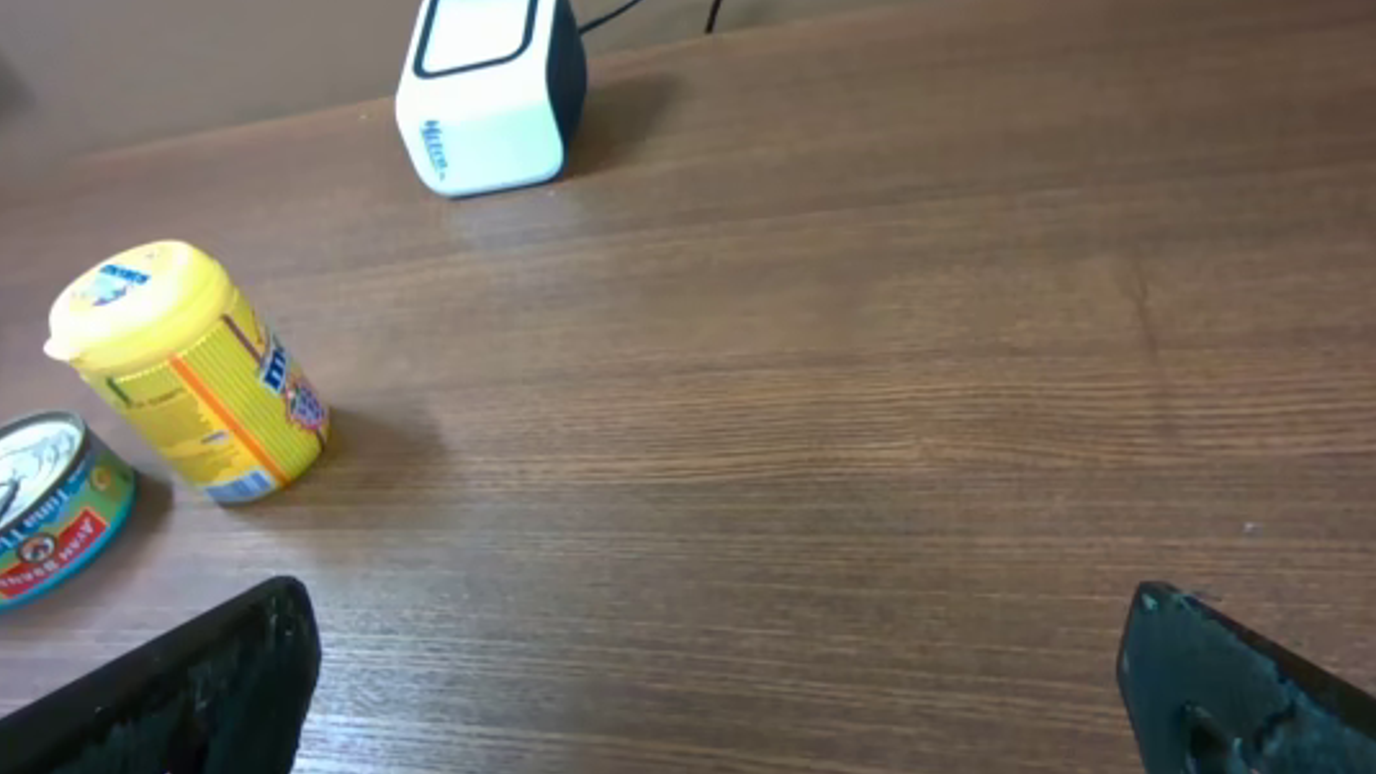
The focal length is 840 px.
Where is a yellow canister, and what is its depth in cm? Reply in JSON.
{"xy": [165, 340], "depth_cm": 27.5}
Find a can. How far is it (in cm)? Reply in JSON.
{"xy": [16, 510], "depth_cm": 30.3}
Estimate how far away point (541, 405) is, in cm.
32.7
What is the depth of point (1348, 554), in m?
0.21
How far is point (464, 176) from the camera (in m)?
0.47
